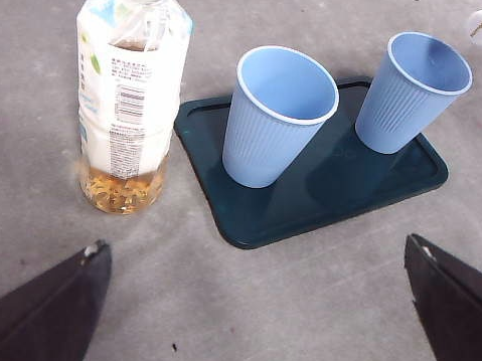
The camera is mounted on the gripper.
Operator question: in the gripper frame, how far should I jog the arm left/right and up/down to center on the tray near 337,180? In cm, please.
7.5 right and 12.0 down

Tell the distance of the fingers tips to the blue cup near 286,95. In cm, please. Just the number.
28.8

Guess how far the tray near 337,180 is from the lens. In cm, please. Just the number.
44.4

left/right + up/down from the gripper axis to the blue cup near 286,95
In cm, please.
2.3 right and 3.1 down

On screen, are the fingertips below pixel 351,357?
no

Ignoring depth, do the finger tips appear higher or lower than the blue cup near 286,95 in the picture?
lower

